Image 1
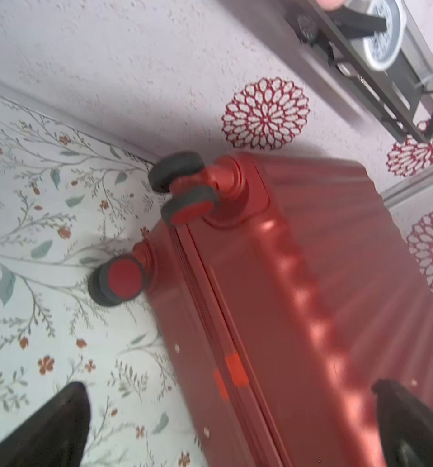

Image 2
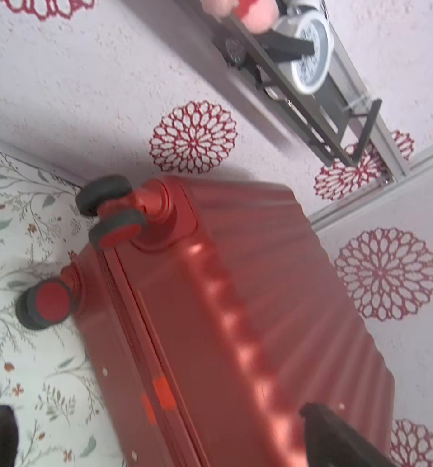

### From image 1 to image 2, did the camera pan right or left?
Right

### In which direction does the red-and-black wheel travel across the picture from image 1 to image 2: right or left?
Left

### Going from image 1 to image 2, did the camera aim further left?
No

